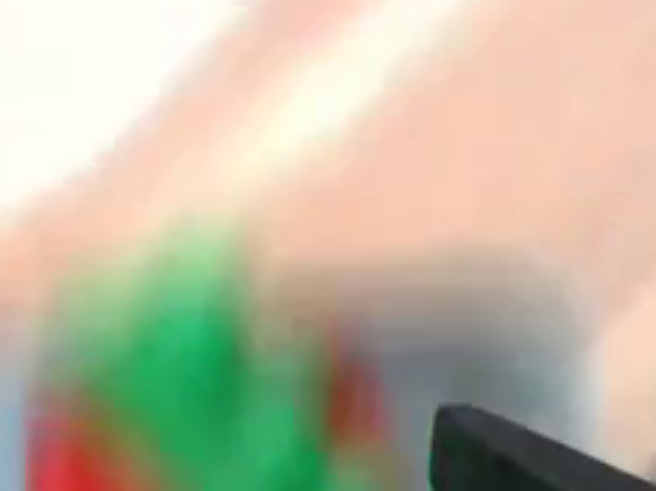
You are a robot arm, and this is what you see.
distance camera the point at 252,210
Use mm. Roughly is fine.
277 mm
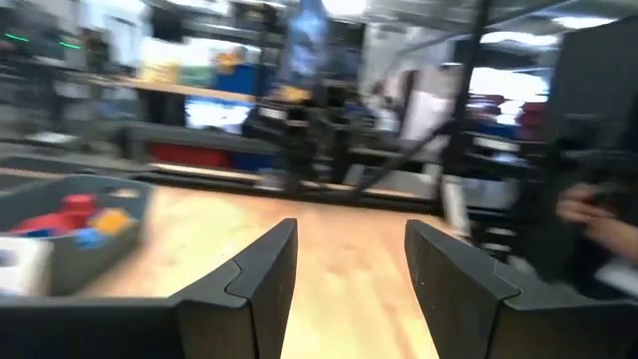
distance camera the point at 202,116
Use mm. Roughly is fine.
2788 mm
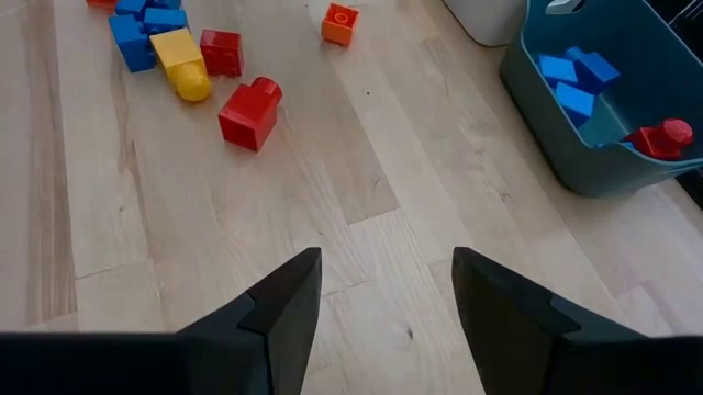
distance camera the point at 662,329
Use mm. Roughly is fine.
284 mm
